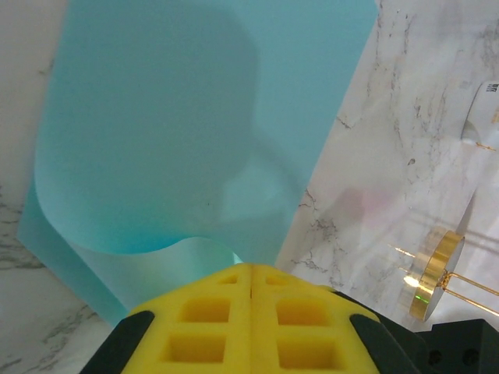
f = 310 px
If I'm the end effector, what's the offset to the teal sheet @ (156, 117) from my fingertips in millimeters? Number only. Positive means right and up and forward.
-24, 50, 6

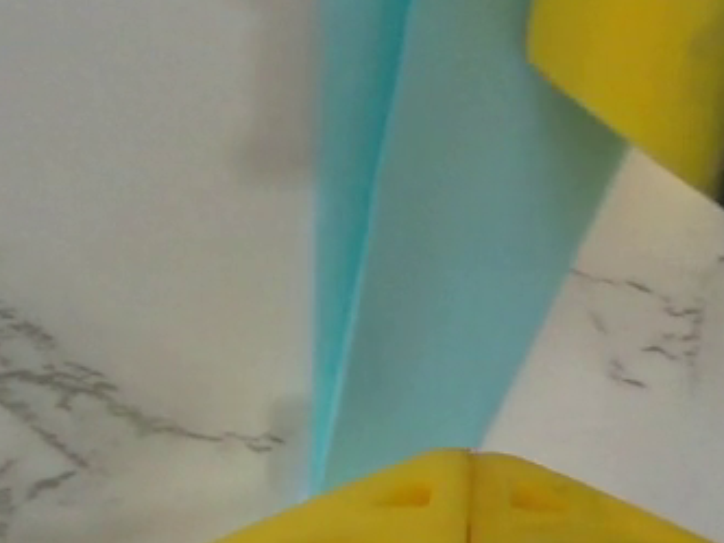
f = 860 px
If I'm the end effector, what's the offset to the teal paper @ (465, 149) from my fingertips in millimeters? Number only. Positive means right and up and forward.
-1, 30, 28

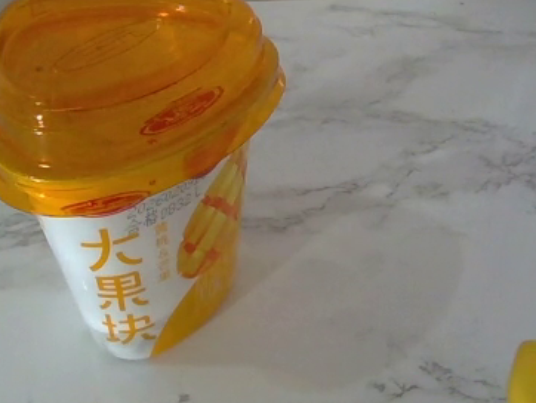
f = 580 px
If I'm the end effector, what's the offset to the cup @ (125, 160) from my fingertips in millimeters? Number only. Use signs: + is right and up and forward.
-25, 7, 60

